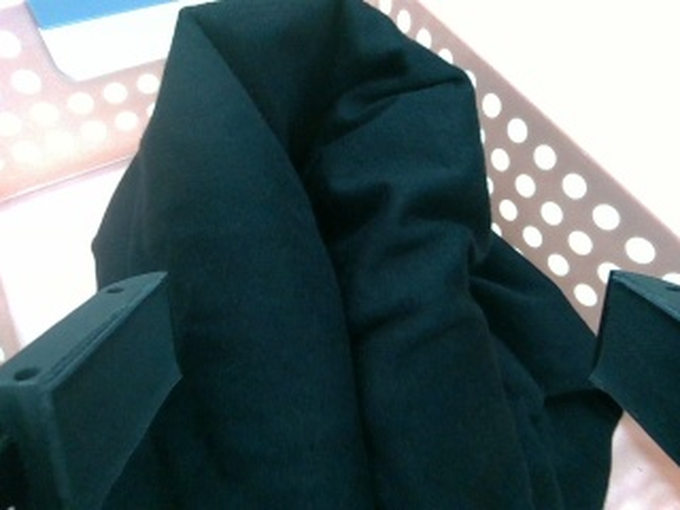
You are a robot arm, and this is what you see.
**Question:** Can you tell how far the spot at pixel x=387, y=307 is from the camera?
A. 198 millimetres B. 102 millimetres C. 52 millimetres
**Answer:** B.

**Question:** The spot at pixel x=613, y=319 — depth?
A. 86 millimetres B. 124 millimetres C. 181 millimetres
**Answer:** A.

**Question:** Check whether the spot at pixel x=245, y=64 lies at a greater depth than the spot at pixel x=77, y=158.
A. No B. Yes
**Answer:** A.

